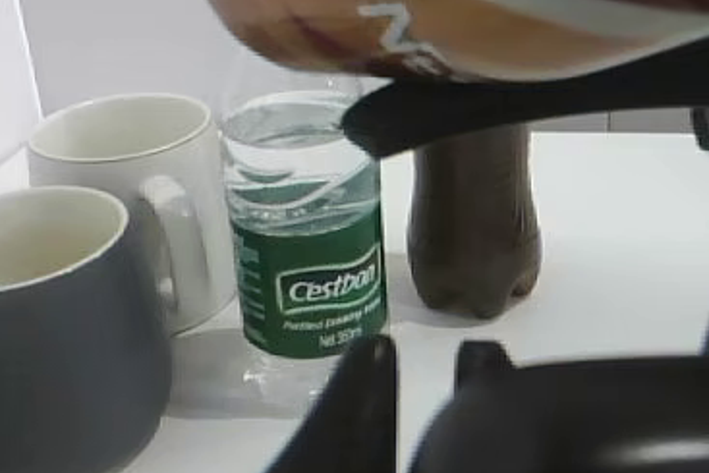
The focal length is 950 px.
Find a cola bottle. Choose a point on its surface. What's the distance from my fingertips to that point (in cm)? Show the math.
Where the fingertips would meet: pixel (424, 432), depth ~ 12.0 cm
Cola bottle: pixel (472, 234), depth ~ 41.4 cm
Ahead = object depth - fingertip depth = 41.4 - 12.0 = 29.4 cm
Right of the fingertips ~ 2.8 cm
Down from the fingertips ~ 0.1 cm
Distance = sqrt(ahead**2 + right**2 + down**2) = sqrt(29.4**2 + 2.8**2 + 0.1**2) = 29.5 cm
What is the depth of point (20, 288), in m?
0.307
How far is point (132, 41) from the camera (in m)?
0.653
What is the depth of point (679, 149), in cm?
59.6
